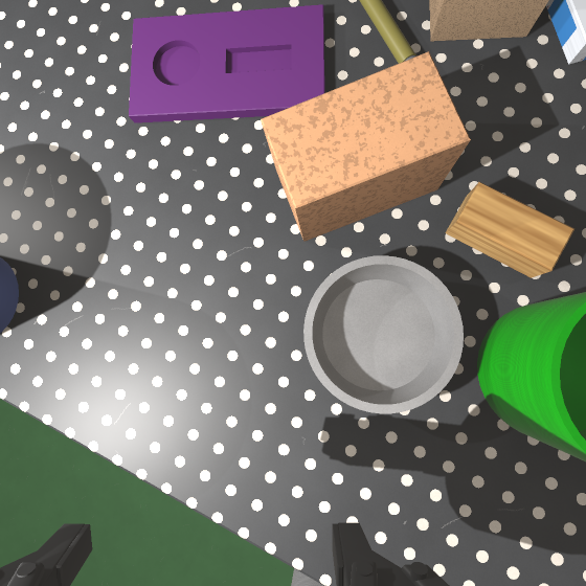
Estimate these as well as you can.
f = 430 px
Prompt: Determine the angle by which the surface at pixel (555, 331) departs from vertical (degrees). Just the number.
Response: 1

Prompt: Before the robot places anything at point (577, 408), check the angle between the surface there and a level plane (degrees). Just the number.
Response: 0

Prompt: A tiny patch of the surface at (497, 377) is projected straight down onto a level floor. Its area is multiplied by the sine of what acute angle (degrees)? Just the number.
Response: 0

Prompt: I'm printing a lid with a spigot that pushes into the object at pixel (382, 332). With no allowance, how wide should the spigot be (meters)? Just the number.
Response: 0.07

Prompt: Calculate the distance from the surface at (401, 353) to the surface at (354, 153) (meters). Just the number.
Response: 0.11

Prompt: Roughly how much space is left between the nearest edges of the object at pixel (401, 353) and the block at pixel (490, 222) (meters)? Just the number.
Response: 0.03

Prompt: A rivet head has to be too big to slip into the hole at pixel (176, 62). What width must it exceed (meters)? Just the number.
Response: 0.03

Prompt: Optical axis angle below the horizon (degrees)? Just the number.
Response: 81

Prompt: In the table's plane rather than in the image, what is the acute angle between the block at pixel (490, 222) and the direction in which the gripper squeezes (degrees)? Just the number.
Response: 31

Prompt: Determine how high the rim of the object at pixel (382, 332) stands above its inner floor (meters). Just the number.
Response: 0.02

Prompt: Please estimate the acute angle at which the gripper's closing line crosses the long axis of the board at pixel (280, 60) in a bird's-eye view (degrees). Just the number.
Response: 0

